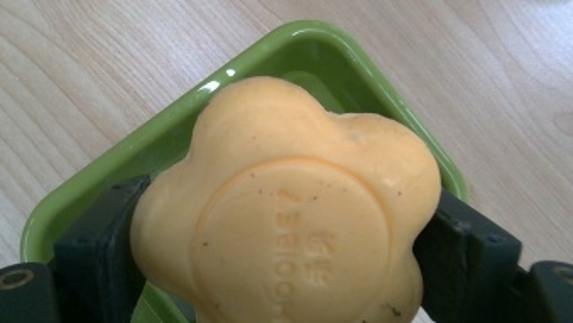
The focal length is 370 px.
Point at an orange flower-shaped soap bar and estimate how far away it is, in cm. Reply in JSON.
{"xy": [278, 224], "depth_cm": 6.0}
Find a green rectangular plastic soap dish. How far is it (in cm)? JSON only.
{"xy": [308, 54], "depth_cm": 13.1}
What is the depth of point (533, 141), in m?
0.162
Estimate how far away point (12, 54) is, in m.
0.154
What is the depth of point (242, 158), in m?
0.062
